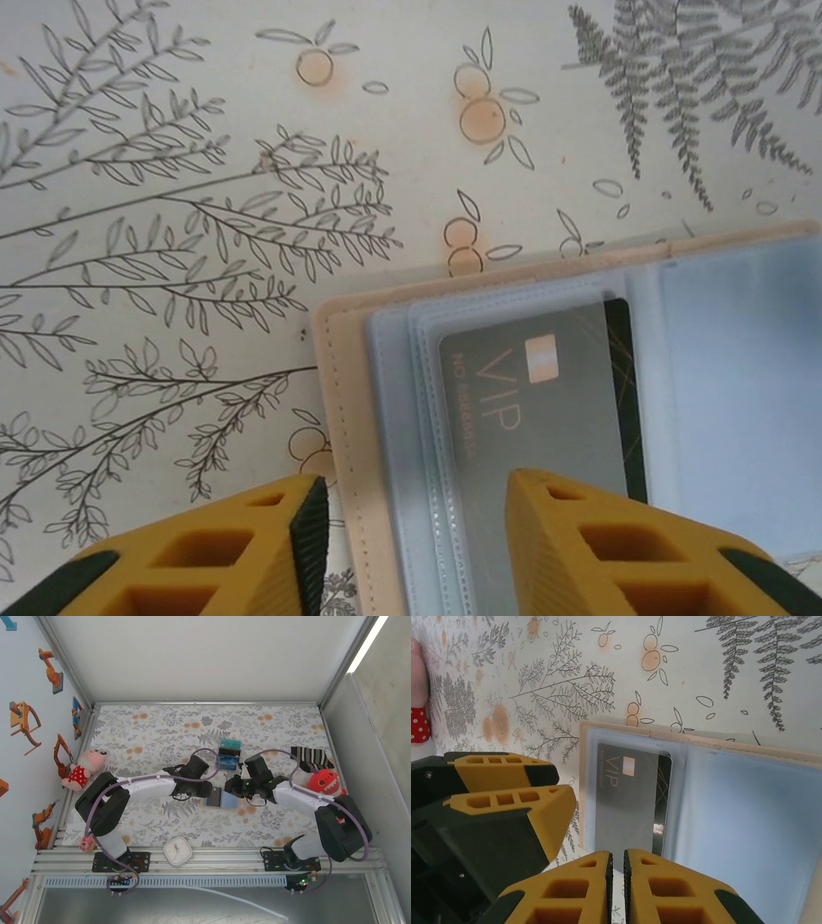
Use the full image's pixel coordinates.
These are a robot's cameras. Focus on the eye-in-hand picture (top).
distance from fingertips to the open card holder at column 732, row 373?
=> ~11.4 cm
What lateral offset do the fingertips have to make up to be aligned with the dark card at column 533, row 385?
=> right: 3.1 cm
Give me the range from the camera to the dark card at column 533, row 385.
=> ~13.3 cm
